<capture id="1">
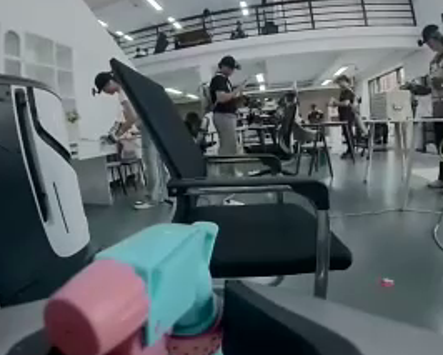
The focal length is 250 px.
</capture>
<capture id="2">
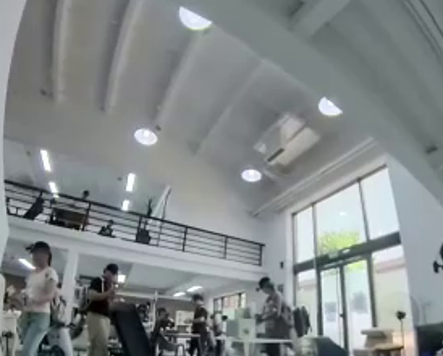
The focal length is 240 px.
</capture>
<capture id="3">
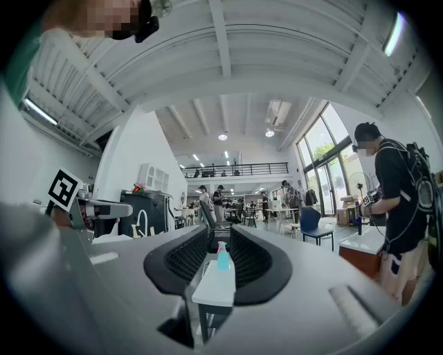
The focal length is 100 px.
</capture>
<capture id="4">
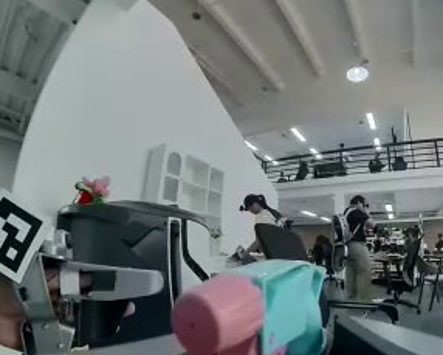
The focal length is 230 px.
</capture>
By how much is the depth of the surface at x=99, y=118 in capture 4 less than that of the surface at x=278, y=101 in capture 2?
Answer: 10.9 feet
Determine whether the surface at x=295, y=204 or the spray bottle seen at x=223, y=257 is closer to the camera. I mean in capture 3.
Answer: the spray bottle seen at x=223, y=257
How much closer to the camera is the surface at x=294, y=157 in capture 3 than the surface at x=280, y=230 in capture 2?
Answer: 4.7 feet
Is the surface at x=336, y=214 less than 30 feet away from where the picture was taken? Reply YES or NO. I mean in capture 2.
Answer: YES
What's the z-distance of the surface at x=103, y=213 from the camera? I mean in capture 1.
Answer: 7.3 feet
